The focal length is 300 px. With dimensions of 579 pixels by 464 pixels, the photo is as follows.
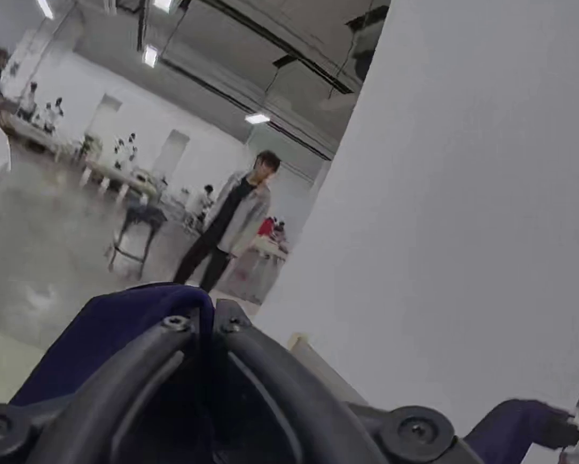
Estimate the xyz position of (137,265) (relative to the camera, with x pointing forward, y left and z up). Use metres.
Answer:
(2.849, 1.535, -0.387)

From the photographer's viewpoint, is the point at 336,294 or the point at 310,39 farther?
the point at 310,39

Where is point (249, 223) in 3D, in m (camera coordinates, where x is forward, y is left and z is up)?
(2.609, 0.340, 0.074)

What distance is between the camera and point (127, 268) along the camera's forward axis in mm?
2789

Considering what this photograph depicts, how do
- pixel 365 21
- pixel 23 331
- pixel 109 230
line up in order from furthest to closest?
pixel 365 21, pixel 109 230, pixel 23 331

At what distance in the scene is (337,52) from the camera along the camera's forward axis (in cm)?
618.1

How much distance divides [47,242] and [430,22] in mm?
3504

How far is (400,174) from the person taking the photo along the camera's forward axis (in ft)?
3.968

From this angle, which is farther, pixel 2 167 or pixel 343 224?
pixel 343 224

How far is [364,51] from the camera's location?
120.61 inches

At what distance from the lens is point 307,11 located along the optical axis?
511.1cm

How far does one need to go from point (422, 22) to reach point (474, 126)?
0.812m

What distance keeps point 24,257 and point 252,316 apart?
103.04 inches

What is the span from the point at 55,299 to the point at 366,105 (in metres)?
2.396

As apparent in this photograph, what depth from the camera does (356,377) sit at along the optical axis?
1002 millimetres

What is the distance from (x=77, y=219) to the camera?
339.4 centimetres

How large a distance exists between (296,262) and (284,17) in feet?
20.137

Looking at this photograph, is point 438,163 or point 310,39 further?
point 310,39

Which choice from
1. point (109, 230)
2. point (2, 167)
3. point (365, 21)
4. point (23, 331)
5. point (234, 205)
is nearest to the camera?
point (2, 167)

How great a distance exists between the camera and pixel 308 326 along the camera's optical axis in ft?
4.303

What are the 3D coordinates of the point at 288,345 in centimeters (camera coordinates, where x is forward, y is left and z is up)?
(117.2, -1.3, -44.9)

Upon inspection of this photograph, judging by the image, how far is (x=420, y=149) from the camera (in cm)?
116.0

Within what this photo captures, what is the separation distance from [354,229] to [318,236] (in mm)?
232
